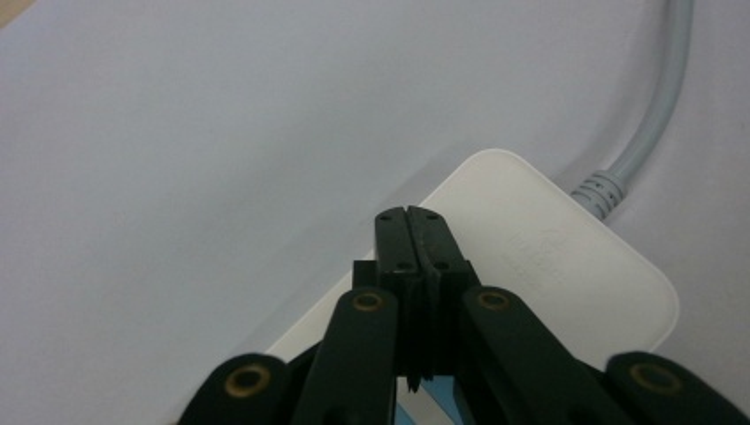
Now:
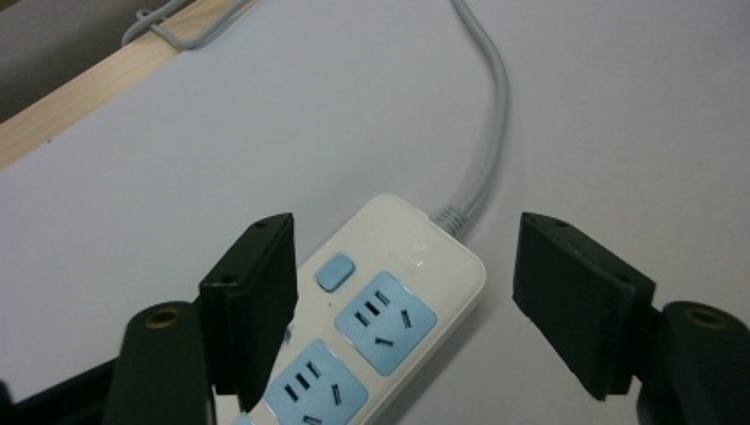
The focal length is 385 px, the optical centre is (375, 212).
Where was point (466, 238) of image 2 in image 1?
[607, 216]
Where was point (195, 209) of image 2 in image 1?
[193, 150]
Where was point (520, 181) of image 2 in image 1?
[704, 125]
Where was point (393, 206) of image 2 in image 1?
[508, 168]
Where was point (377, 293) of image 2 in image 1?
hidden
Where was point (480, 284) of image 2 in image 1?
[667, 319]
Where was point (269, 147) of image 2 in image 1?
[296, 57]
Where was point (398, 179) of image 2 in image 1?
[497, 114]
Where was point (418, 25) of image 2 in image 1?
out of view
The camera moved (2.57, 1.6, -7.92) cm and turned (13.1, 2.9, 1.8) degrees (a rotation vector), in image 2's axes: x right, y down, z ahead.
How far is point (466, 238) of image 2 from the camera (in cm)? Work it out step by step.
In image 1: (607, 216)
Lens distortion: small
Corrected for the turn = (607, 216) rotated by (-13.1, -2.9, -1.8) degrees = (588, 297)
Disparity in x = 588 − 466 = 122 px
Pixels from centre = 588 − 375 = 213 px
Depth = (focal length × move right − pixels from centre × move ahead) / disparity = (385 × 2.57 − 213 × (-7.92)) / 122 = (989.45 − (-1686.96)) / 122 = 2676.41 / 122 = 21.9 cm
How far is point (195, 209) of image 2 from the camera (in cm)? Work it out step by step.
In image 1: (193, 150)
Lens distortion: small
Corrected for the turn = (193, 150) rotated by (-13.1, -2.9, -1.8) degrees = (170, 244)
Disparity in y = 244 − 209 = 35 px
Pixels from centre = 244 − 212 = 32 px
Depth = (focal length × move down − pixels from centre × move ahead) / disparity = (385 × 1.6 − 32 × (-7.92)) / 35 = (616 − (-253.44)) / 35 = 869.44 / 35 = 24.8 cm
